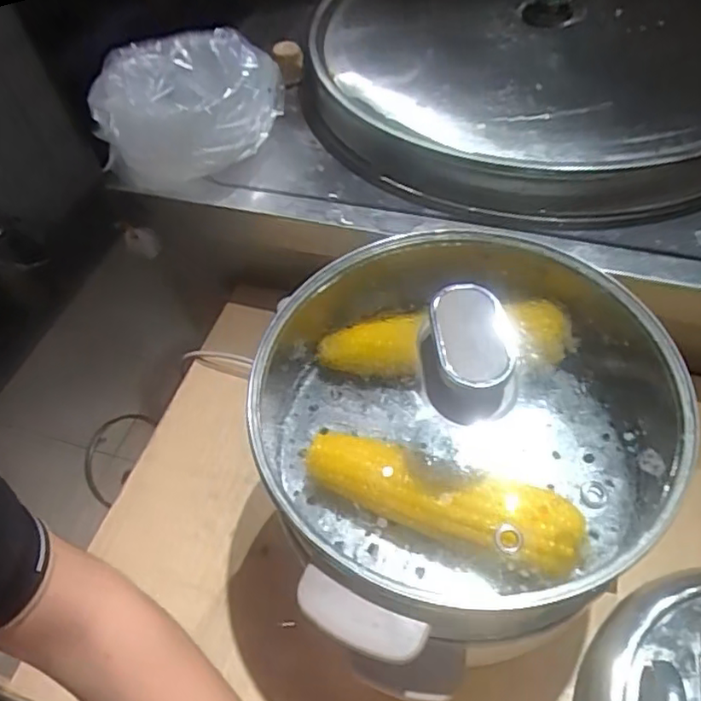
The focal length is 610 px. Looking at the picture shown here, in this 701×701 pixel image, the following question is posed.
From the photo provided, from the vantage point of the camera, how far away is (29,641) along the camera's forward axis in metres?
0.30

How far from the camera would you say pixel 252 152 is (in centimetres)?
66.3

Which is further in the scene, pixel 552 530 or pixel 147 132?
pixel 147 132

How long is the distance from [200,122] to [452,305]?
393mm

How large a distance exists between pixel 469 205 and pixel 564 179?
95 millimetres

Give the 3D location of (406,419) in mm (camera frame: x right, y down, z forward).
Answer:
(46, 56, 495)

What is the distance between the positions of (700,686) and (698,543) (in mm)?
119

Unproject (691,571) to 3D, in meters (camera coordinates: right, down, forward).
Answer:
(0.290, 0.188, 0.516)

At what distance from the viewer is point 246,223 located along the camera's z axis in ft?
2.17

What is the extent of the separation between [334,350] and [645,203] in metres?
0.35

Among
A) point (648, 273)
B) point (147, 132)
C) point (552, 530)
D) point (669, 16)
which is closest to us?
point (552, 530)

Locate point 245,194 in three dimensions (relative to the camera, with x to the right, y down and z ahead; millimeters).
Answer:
(-114, -169, 658)

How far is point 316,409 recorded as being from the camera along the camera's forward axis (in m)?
0.51

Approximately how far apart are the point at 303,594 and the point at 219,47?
583 mm

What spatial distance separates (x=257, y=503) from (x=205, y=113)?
0.40m

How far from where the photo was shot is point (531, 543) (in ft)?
1.25

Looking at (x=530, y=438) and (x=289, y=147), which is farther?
(x=289, y=147)

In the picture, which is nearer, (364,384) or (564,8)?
(364,384)

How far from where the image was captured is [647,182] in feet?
1.96

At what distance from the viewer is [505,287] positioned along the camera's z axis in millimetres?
487

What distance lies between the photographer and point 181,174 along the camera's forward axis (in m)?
0.66

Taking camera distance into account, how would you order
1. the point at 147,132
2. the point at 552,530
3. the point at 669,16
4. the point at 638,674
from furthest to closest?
the point at 669,16, the point at 147,132, the point at 638,674, the point at 552,530

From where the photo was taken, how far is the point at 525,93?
0.66m
